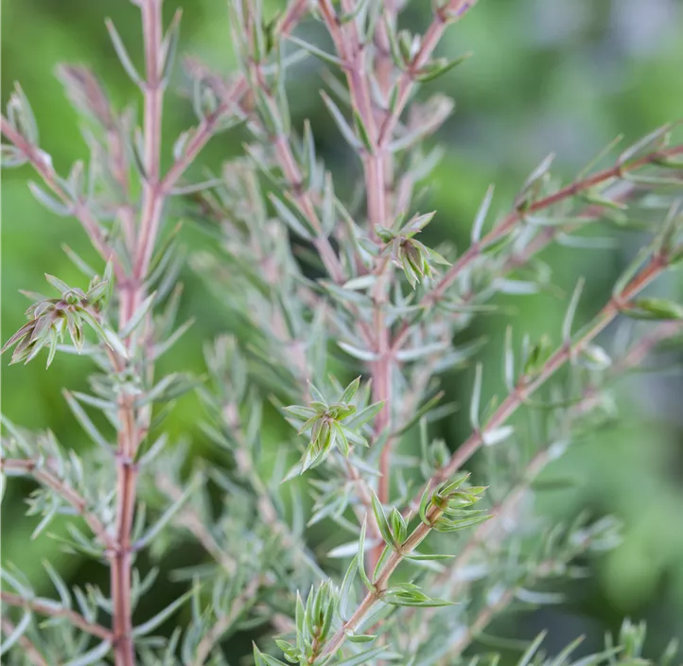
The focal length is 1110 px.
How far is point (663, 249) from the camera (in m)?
0.17
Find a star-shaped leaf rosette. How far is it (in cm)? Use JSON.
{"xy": [332, 423], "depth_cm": 12.5}
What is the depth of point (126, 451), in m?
0.16
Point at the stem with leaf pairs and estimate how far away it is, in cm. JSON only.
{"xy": [483, 431], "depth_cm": 16.6}
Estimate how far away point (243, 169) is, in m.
0.19
